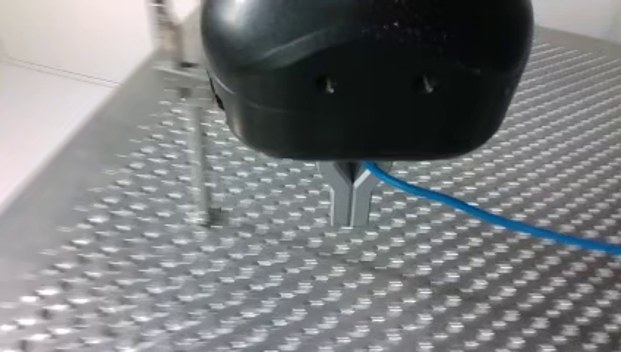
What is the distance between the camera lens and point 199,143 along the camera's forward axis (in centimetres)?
27.7

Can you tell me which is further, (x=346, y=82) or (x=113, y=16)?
(x=113, y=16)

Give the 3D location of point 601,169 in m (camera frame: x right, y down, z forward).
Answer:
(0.282, -0.016, 0.440)

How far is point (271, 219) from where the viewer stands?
1.100 feet

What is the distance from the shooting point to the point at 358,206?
0.525 ft

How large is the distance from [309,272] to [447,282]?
9.8cm

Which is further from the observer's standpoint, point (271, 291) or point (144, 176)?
point (144, 176)

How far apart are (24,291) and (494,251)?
1.055 feet

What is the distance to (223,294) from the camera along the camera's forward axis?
0.285 meters

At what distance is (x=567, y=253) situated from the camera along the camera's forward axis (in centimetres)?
35.2

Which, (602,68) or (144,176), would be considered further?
(602,68)

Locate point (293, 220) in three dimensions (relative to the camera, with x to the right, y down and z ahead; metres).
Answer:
(-0.016, 0.026, 0.337)

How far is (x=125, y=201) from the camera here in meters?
0.328

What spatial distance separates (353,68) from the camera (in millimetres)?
79

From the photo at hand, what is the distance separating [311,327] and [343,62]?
0.227m

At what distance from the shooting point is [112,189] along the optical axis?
13.17 inches

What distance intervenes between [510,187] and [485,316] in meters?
0.149

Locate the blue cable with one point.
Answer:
[484, 216]
